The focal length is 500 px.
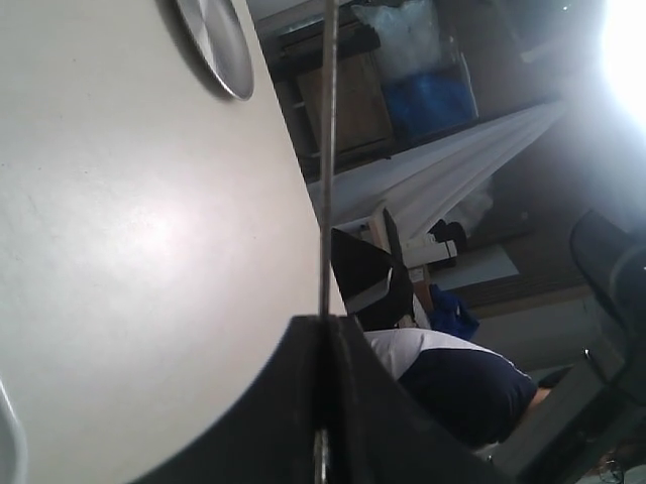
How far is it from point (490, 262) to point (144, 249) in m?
3.675

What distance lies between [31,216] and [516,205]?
3717mm

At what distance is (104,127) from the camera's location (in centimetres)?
34.6

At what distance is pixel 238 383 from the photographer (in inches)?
16.86

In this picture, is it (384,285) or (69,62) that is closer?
(69,62)

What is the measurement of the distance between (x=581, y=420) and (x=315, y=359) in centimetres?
31.9

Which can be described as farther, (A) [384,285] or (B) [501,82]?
(B) [501,82]

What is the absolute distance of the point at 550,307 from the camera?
3.363m

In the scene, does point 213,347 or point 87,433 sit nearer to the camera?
point 87,433

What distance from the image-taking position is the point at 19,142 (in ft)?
0.888

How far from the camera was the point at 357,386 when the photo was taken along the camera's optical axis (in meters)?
0.084

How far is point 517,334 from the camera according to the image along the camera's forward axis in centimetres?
335.8

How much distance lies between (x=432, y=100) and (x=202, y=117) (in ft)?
10.365

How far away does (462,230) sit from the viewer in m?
3.450

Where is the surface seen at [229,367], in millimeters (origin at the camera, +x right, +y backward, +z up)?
(-78, -422, -126)

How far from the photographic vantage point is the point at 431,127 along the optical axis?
349.8 cm

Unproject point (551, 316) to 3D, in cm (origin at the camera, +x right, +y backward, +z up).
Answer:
(154.0, -335.3, -65.0)
